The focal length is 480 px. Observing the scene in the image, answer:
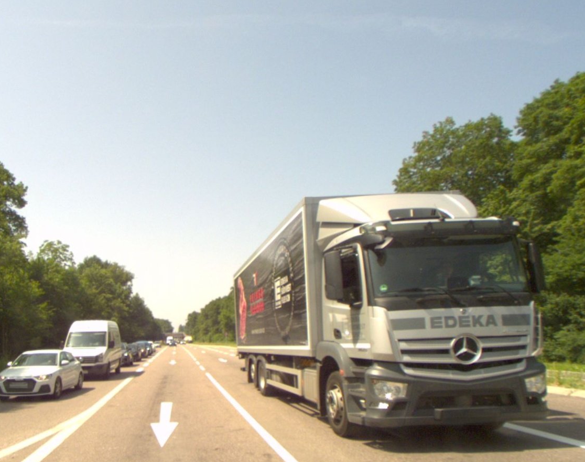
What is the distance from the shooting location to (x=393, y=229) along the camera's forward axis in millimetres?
9205

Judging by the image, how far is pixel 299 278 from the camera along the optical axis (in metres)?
8.71

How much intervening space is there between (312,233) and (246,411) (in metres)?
4.44

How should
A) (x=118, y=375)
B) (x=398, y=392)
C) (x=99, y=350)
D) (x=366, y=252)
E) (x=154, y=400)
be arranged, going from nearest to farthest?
1. (x=398, y=392)
2. (x=366, y=252)
3. (x=154, y=400)
4. (x=99, y=350)
5. (x=118, y=375)

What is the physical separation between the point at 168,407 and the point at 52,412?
9.48ft

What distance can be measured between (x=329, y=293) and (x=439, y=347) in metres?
1.56

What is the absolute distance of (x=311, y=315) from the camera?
28.2 ft

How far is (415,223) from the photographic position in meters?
8.24

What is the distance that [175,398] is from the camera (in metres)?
12.6

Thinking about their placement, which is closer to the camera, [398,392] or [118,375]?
[398,392]

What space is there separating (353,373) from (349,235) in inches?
81.9

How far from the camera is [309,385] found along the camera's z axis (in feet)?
27.4

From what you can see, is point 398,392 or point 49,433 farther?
point 49,433

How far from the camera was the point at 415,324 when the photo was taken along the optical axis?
22.2 feet

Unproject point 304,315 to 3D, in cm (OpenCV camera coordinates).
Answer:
(18, 146, 858)

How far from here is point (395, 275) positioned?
8886 mm

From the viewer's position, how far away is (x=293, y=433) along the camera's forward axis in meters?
7.89

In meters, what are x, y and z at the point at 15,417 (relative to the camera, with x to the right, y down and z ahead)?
(-6.18, 4.04, 9.14)

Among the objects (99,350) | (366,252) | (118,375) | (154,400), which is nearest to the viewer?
(366,252)

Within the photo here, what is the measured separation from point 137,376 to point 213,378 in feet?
14.6

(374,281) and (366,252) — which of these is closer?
(366,252)

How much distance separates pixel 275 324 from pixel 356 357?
3832 mm

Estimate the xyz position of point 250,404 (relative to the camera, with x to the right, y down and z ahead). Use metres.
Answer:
(-0.98, 4.21, 11.43)
